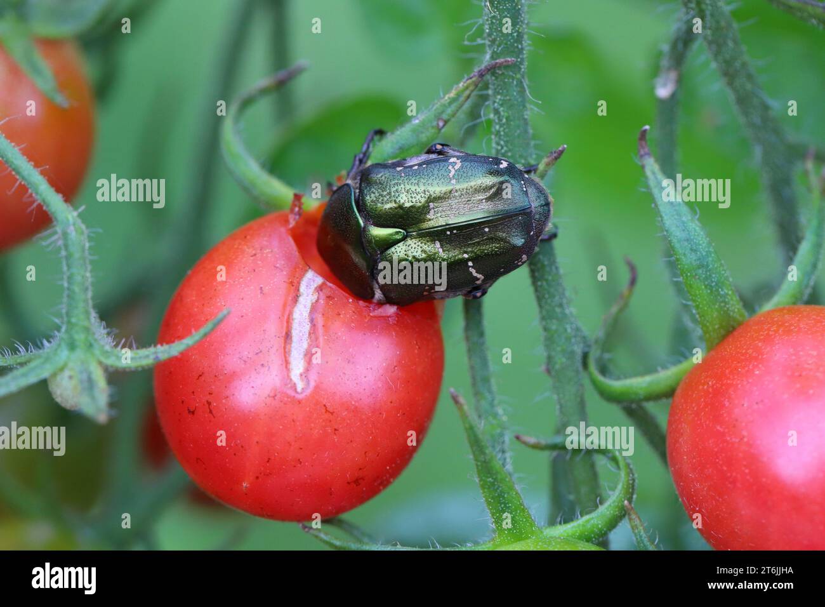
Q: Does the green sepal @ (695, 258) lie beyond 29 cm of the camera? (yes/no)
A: no
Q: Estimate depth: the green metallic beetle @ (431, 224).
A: 13.1 cm from the camera.
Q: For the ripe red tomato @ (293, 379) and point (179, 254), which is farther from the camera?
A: Point (179, 254), it's more distant.
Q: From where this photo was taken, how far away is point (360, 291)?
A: 13.1 cm from the camera.
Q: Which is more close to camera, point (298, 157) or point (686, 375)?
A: Point (686, 375) is closer.
